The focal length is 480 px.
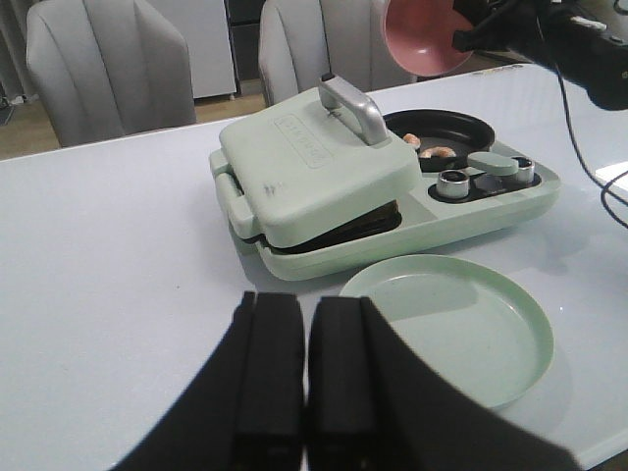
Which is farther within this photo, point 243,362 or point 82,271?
point 82,271

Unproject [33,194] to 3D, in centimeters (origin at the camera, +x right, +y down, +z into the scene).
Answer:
(-40.9, -2.7, 70.6)

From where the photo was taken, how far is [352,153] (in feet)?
1.551

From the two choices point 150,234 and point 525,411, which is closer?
point 525,411

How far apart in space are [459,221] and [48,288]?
43.8 centimetres

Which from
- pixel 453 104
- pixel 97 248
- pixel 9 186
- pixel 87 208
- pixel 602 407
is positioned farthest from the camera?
pixel 453 104

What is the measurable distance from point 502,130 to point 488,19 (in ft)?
1.151

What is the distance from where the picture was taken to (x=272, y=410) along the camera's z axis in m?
0.076

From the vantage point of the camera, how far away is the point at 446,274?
0.487 metres

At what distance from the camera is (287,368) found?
86 mm

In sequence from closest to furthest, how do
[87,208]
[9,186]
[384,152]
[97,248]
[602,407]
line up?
[602,407] < [384,152] < [97,248] < [87,208] < [9,186]

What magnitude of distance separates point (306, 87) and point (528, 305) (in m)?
1.119

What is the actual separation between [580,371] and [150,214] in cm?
51.7

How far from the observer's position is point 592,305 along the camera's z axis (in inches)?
17.88

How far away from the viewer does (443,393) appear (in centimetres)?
7.6

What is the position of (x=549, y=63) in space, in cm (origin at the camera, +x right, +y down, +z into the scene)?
(23.4, -15.0, 48.6)

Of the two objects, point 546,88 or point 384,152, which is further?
point 546,88

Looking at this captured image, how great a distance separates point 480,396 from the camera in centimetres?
36.9

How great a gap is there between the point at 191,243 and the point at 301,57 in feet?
3.173

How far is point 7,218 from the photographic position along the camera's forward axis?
652mm

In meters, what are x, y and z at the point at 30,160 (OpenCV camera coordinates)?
(-0.476, -0.089, 0.813)

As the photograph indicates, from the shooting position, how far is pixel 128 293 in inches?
19.86

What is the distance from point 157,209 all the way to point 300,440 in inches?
24.24
